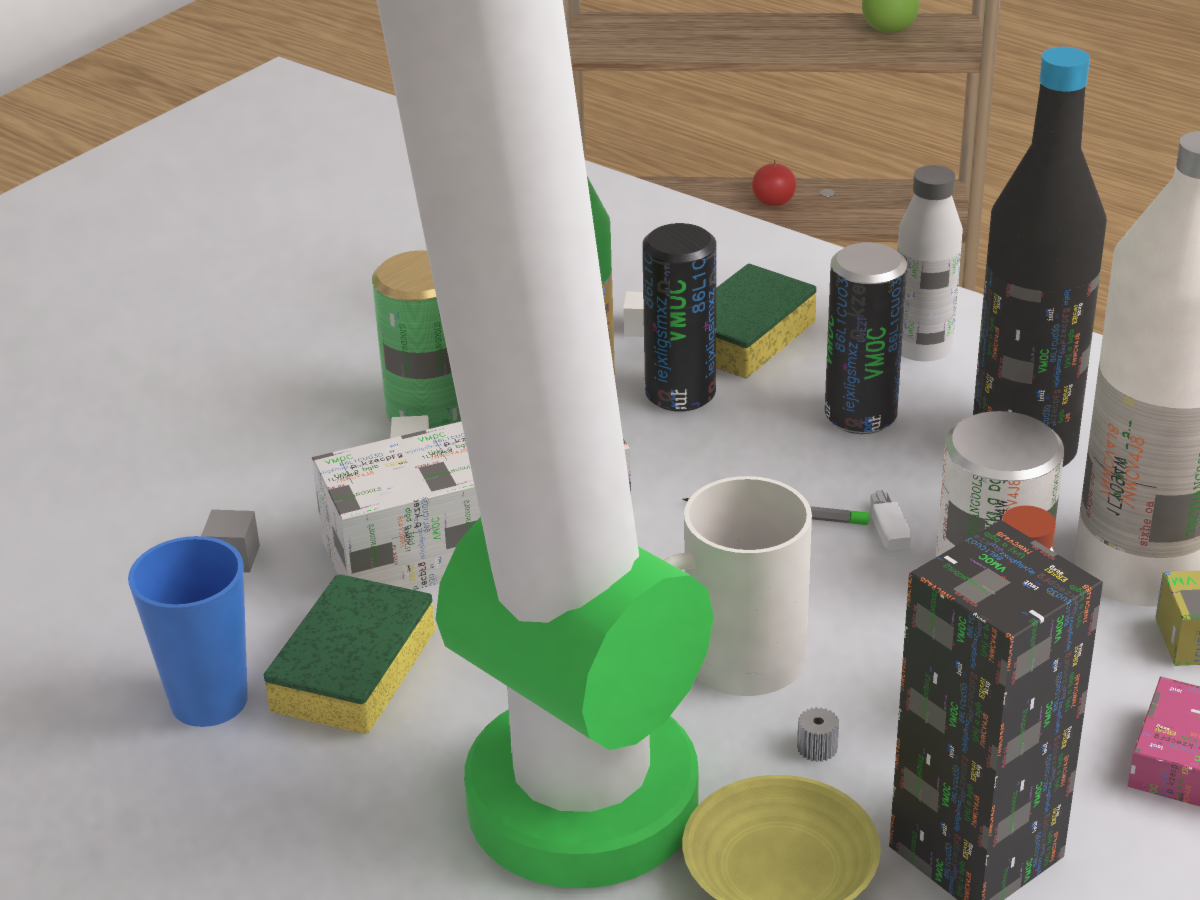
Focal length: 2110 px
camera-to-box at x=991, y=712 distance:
3.5 ft
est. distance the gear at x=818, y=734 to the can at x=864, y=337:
1.1 ft
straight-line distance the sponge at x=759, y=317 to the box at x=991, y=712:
1.9 ft
